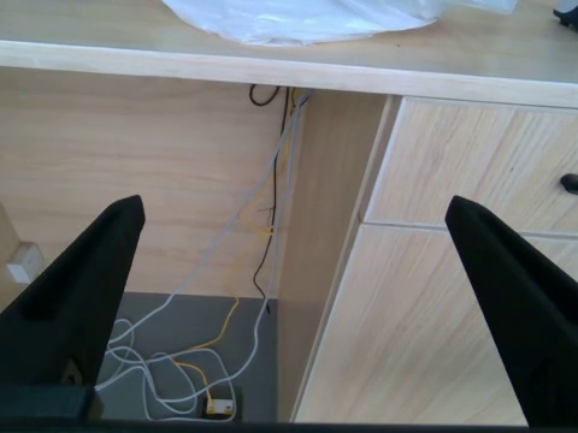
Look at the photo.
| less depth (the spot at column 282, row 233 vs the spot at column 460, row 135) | the spot at column 460, row 135 |
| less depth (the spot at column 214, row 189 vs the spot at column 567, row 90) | the spot at column 567, row 90 |
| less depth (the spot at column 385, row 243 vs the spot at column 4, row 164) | the spot at column 385, row 243 |
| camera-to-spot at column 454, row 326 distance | 48.1 cm |
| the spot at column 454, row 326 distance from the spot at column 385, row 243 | 16.9 cm |
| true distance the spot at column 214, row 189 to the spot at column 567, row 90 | 76.2 cm |
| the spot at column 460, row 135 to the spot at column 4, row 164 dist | 98.6 cm |
